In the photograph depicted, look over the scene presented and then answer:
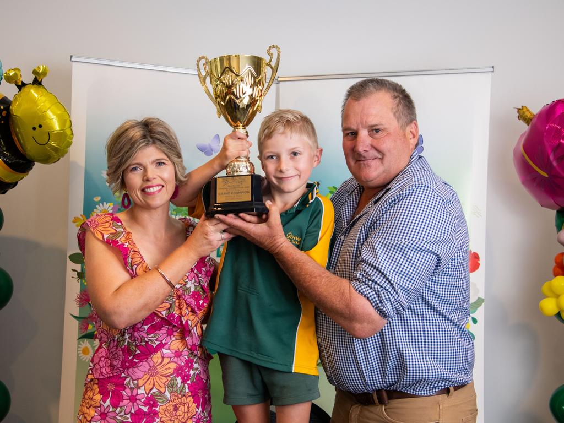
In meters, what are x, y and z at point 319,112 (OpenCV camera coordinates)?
(0.23, -0.60, 3.29)

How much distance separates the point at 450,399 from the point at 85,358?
2.14 m

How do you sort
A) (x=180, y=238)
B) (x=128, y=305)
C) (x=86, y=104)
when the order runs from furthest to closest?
(x=86, y=104), (x=180, y=238), (x=128, y=305)

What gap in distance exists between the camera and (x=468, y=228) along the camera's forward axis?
3150 mm

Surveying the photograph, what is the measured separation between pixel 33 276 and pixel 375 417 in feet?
8.87

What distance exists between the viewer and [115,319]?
166 cm

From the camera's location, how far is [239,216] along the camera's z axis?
1.83 metres

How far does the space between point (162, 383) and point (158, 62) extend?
8.35ft

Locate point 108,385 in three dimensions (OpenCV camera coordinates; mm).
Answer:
(-557, 557, 1737)

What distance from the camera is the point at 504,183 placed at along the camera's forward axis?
3557 mm

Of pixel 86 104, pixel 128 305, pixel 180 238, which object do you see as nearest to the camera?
pixel 128 305

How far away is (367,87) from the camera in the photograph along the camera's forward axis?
199 cm

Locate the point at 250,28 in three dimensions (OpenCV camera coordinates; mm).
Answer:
(-217, -1254, 3719)

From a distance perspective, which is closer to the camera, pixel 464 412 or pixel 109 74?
pixel 464 412

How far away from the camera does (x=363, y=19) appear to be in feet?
12.0

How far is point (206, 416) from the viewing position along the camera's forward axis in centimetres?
186

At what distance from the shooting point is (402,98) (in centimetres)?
201

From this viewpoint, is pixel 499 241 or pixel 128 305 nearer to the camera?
pixel 128 305

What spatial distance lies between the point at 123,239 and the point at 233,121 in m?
0.64

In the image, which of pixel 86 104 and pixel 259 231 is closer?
pixel 259 231

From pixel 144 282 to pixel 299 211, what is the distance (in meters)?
0.62

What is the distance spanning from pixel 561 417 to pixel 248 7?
3.10m

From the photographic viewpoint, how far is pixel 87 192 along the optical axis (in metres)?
3.17
